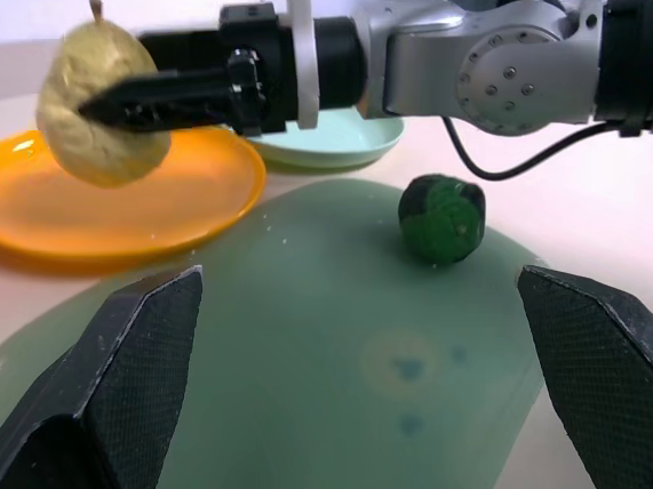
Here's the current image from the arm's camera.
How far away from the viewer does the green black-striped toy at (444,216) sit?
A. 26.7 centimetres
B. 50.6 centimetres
A

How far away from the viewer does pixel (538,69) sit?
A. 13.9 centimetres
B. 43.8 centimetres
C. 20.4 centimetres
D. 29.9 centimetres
C

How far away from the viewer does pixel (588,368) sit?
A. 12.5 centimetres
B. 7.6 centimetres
B

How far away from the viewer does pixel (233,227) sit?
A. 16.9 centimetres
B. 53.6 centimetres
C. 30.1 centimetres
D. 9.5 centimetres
C

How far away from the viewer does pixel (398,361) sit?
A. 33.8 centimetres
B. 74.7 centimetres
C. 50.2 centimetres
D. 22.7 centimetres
D

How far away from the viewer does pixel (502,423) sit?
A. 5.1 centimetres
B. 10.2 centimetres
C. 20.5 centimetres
C

